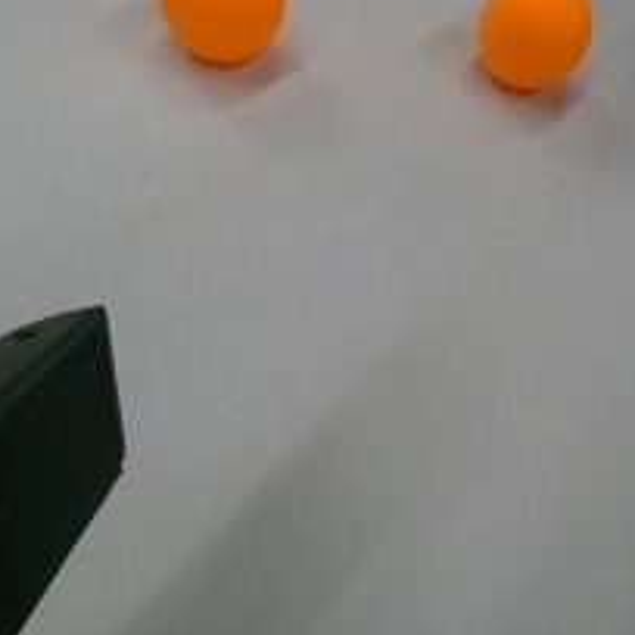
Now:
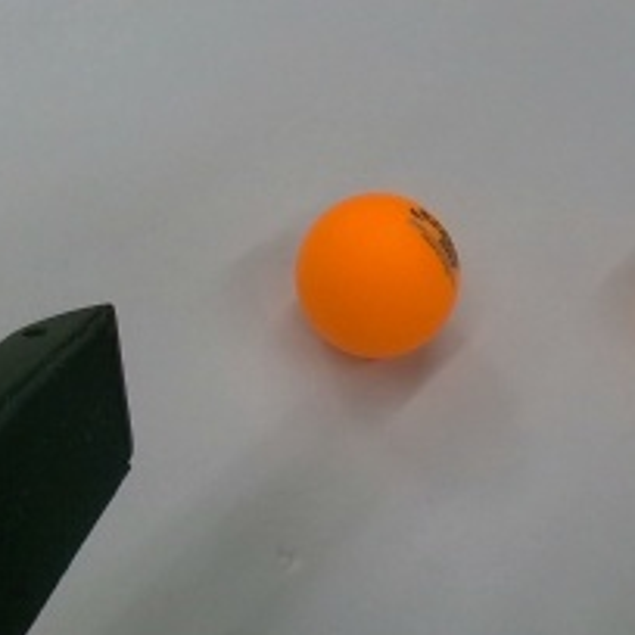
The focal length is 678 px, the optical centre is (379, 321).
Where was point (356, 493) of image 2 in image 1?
[210, 156]
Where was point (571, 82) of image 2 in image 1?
out of view
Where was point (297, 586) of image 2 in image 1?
[158, 205]
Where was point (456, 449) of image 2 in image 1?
[293, 136]
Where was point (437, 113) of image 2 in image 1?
out of view
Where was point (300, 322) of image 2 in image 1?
[173, 54]
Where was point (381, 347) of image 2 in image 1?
[227, 46]
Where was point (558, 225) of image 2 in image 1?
[397, 8]
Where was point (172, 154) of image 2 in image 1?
out of view
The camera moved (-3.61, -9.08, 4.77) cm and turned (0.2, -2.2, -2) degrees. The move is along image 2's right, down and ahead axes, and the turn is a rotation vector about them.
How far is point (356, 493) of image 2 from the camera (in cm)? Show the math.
In image 1: (210, 156)
Lens distortion: small
Corrected for the turn = (210, 156) rotated by (-0.2, 2.2, 2) degrees = (243, 155)
Shift in y = 155 - 493 = -338 px
Pixels from centre = 155 - 321 = -166 px
Depth = (focal length · move down - pixels from centre · move ahead) / shift = (678 · (-9.08) - (-166) · 4.77) / (-338) = (-6156.24 - (-791.82)) / (-338) = -5364.42 / (-338) = 15.9 cm
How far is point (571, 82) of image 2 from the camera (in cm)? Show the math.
In image 1: out of view, so can't triangulate
Depth ≈ 25.8 cm
